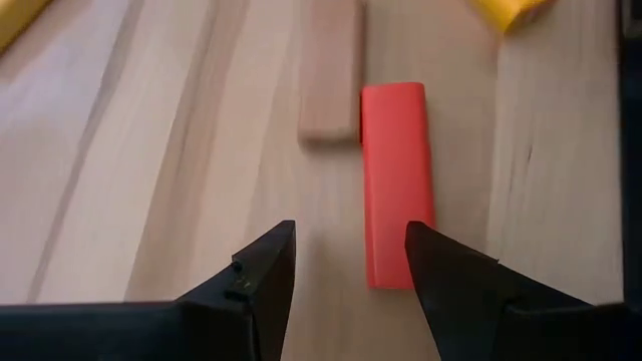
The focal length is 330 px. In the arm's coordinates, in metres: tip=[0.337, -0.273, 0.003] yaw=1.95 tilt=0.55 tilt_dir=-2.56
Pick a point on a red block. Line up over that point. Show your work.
Red block: pixel (397, 181)
Going straight down, the gripper lands at: (355, 241)
Gap right in the image ~ 0.016 m
Gap up in the image ~ 0.021 m
Image right, in the arm's axes = (cos(yaw), sin(yaw)) = (cos(1.95), sin(1.95)) = (-0.370, 0.929)
Image up, in the arm's axes = (-sin(yaw), cos(yaw)) = (-0.929, -0.370)
Move = gap right * image right + gap up * image up = 0.016 * (-0.370, 0.929) + 0.021 * (-0.929, -0.370) = (-0.025, 0.007) m
Target = tip + move = (0.337, -0.273) + (-0.025, 0.007) = (0.312, -0.266) m
Distance to move = sqrt((-0.025)**2 + 0.007**2) = 0.026 m
Lined up before moving (within 0.02 m)? 0.026 >= 0.02, so no
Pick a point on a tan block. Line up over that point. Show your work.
Tan block: pixel (333, 65)
Going straight down, the gripper lands at: (355, 241)
Gap right in the image ~ -0.008 m
Gap up in the image ~ 0.072 m
Image right, in the arm's axes = (cos(yaw), sin(yaw)) = (cos(1.95), sin(1.95)) = (-0.370, 0.929)
Image up, in the arm's axes = (-sin(yaw), cos(yaw)) = (-0.929, -0.370)
Move = gap right * image right + gap up * image up = -0.008 * (-0.370, 0.929) + 0.072 * (-0.929, -0.370) = (-0.064, -0.034) m
Target = tip + move = (0.337, -0.273) + (-0.064, -0.034) = (0.273, -0.307) m
Distance to move = sqrt((-0.064)**2 + (-0.034)**2) = 0.072 m
Lined up before moving (within 0.02 m)? 0.072 >= 0.02, so no
